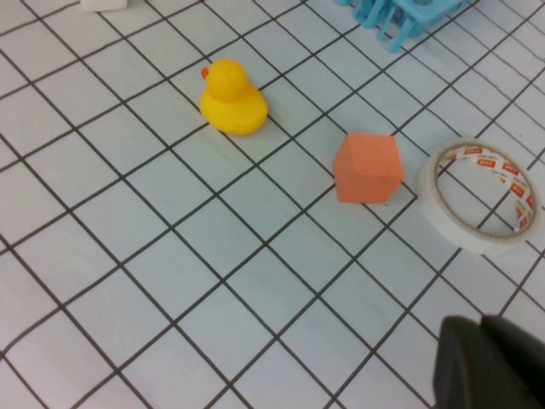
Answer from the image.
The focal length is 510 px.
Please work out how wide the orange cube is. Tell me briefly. Around 53 millimeters across.
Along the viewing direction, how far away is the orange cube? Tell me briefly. 353 millimeters or so.
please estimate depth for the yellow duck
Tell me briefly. 365 millimeters.
